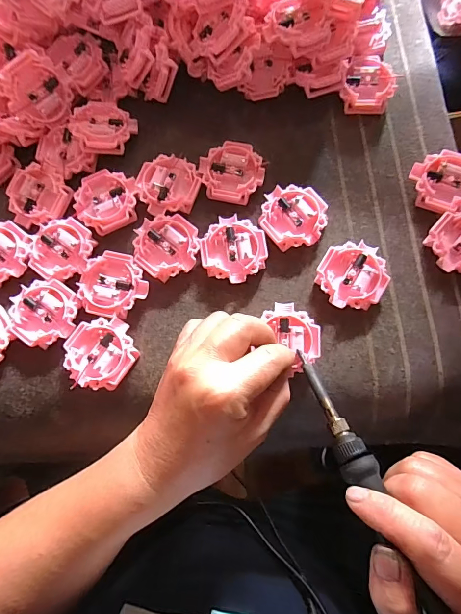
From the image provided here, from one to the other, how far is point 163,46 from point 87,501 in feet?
1.155

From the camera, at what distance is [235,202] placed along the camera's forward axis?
12.29 inches

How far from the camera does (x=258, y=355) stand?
22.8 cm

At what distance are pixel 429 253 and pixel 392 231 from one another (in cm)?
3.4

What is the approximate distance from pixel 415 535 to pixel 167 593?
282 mm

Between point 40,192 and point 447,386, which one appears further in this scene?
point 40,192

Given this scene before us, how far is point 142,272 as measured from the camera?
0.975ft

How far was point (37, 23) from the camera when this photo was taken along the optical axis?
12.59 inches

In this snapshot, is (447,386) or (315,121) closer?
(447,386)

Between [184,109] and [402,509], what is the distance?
1.158 feet

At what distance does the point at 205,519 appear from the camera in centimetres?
40.4

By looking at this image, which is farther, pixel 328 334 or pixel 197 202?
pixel 197 202

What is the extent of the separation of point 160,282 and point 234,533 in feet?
0.948

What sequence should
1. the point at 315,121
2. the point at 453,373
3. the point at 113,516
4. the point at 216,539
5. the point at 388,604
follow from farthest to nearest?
the point at 216,539 → the point at 315,121 → the point at 453,373 → the point at 113,516 → the point at 388,604

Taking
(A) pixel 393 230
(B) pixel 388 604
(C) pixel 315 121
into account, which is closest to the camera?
(B) pixel 388 604

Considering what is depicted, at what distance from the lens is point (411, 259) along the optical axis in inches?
11.71

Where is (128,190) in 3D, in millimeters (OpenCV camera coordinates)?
(-85, -98, 314)

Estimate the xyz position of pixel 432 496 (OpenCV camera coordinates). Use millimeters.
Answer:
(111, 105, 195)

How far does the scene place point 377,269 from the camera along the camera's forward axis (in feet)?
0.923

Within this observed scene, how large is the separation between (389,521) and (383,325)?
5.70 inches

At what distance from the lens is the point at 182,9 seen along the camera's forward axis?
313 millimetres

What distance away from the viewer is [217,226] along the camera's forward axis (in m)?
0.300

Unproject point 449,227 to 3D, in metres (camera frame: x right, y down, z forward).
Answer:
(0.177, -0.064, 0.293)
